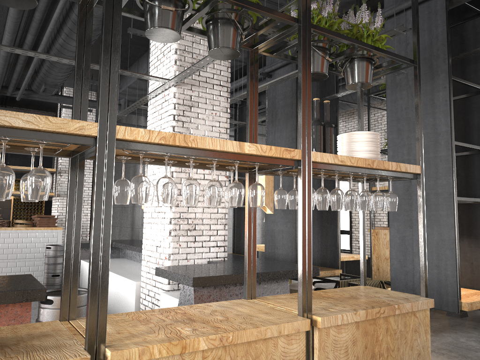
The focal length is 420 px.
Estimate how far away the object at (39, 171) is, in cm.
186.3
